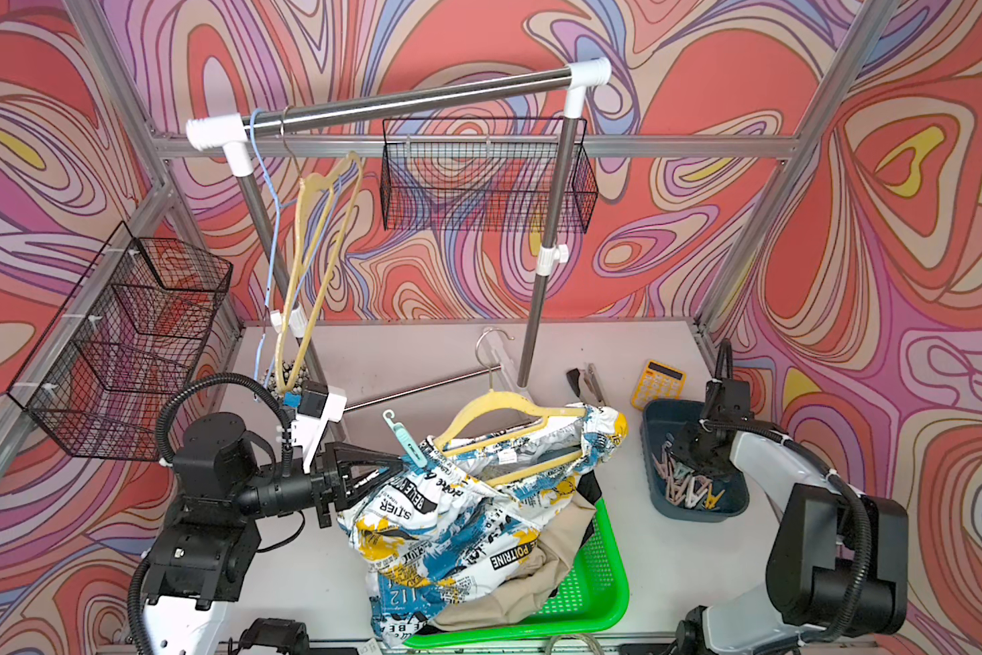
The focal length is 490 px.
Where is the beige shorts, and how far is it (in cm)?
(524, 592), 72.0 cm
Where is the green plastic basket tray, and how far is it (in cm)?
(591, 594), 82.0 cm
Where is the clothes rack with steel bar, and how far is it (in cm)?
(237, 133), 48.7 cm
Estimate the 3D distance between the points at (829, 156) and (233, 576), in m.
1.110
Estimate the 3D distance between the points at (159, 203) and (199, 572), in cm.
72.9
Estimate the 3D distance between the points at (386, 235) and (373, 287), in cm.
14.5
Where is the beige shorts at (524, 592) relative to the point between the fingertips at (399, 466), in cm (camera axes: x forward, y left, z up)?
14.7, -16.9, -21.3
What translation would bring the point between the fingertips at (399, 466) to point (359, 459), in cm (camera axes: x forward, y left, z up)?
-3.0, 4.1, 1.3
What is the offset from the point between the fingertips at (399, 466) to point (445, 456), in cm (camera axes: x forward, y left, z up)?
2.2, -5.3, 0.8
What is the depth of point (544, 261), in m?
0.774
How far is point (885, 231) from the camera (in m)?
0.739
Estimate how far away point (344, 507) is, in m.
0.543
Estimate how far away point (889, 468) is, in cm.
73.9
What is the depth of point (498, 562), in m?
0.721
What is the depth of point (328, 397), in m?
0.517
